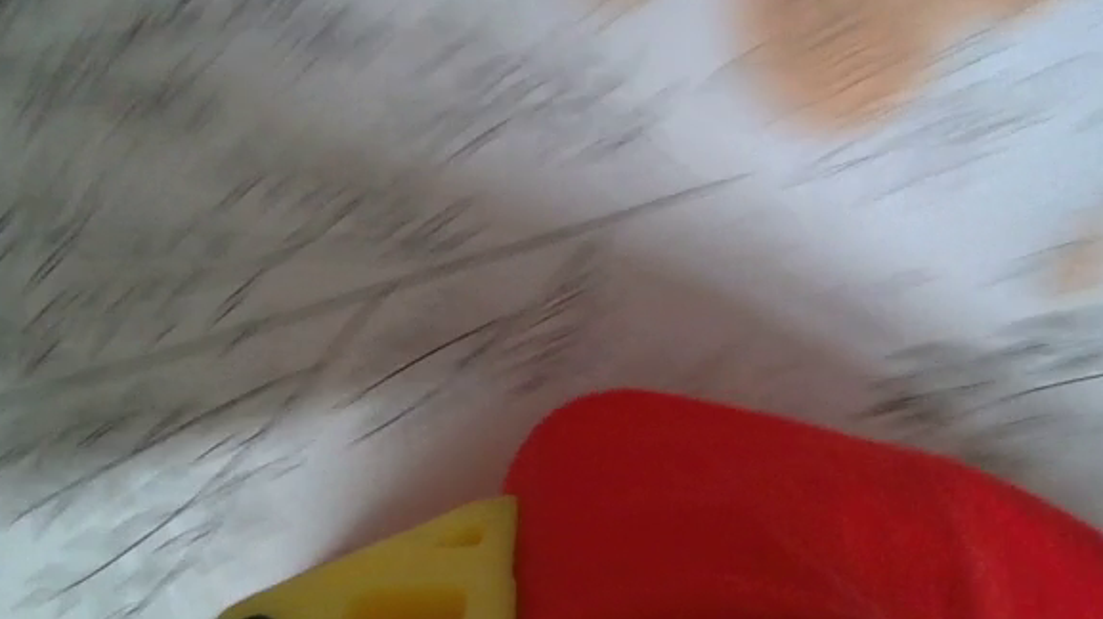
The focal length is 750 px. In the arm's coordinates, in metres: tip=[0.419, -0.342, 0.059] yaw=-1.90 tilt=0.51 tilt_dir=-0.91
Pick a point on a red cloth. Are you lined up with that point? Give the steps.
Red cloth: at (962, 585)
Where the gripper would land: (470, 457)
Gap right in the picture ≈ 0.079 m
Gap up in the picture ≈ -0.024 m
Picture right, in the arm's axes = (cos(yaw), sin(yaw)) = (cos(-1.90), sin(-1.90)) = (-0.323, -0.946)
Picture up, in the arm's axes = (-sin(yaw), cos(yaw)) = (0.946, -0.323)
Move = gap right × picture right + gap up × picture up = 0.079 × (-0.323, -0.946) + (-0.024) × (0.946, -0.323) = (-0.048, -0.067) m
Target = tip + move = (0.419, -0.342) + (-0.048, -0.067) = (0.371, -0.409) m
Distance to move = √((-0.048)² + (-0.067)²) = 0.082 m
Lined up (within 0.02 m)? 0.082 ≥ 0.02, so no
